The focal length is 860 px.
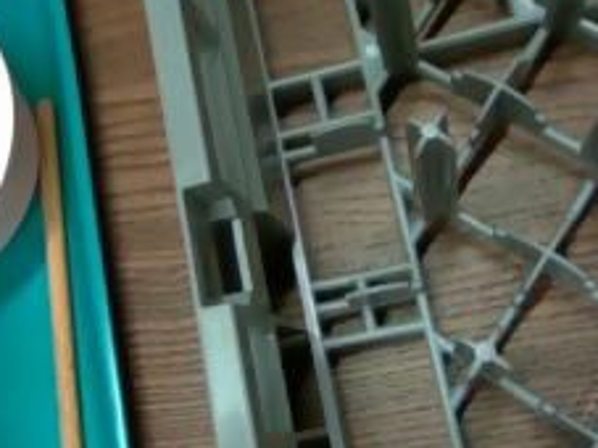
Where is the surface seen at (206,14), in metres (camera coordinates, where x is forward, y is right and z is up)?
(0.238, -0.026, 0.059)

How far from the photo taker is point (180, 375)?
30.0cm

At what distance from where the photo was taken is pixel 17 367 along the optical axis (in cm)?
30.9

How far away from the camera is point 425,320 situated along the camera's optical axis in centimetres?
27.4

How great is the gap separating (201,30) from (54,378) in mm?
146

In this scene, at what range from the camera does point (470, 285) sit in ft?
0.927

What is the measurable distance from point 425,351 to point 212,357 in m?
0.103

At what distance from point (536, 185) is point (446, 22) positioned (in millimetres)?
65

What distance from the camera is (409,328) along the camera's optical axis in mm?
274

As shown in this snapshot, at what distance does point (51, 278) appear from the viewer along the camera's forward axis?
1.003 feet

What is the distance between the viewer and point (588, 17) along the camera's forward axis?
28.5 cm

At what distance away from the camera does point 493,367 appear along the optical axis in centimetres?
26.8

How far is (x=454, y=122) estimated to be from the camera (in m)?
0.292

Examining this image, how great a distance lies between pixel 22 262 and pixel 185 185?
13.8 cm

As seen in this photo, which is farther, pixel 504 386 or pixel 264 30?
pixel 264 30

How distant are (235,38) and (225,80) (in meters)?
0.048

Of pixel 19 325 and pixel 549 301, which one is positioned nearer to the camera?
pixel 549 301

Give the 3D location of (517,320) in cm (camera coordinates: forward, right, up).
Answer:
(27.7, 6.7, -3.0)

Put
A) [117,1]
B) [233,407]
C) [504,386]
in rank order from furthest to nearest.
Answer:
[117,1], [504,386], [233,407]

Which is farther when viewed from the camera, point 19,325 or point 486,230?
point 19,325

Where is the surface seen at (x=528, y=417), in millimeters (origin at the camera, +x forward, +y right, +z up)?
(272, 69, -59)

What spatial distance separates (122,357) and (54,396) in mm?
29

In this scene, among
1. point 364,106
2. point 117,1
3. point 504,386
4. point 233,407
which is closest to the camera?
point 233,407
